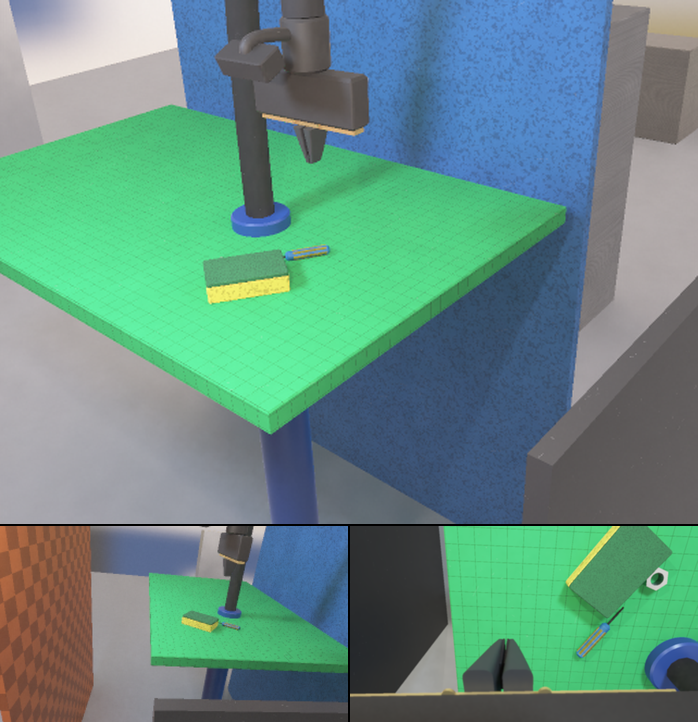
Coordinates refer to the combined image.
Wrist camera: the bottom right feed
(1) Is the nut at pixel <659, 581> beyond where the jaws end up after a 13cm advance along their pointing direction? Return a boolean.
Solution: true
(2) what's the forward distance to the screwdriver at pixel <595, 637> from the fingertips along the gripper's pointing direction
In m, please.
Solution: 0.177m
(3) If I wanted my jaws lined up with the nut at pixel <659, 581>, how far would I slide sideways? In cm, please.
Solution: right 18.7cm
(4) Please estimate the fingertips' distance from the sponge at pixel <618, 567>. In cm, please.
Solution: 20.4cm
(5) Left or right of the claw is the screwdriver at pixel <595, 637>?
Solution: right
